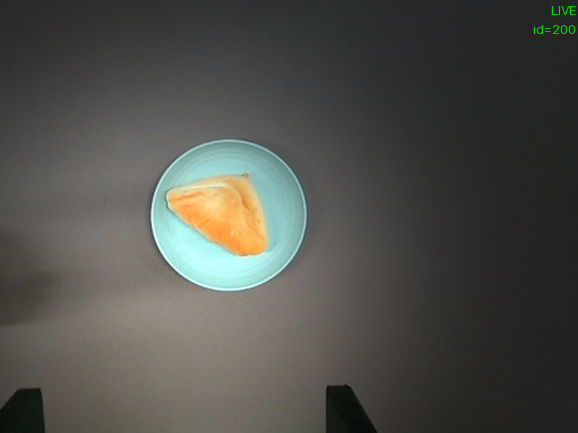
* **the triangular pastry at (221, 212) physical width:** 9.1 cm
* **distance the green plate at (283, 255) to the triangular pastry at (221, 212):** 10.8 cm
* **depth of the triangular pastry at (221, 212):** 59.3 cm
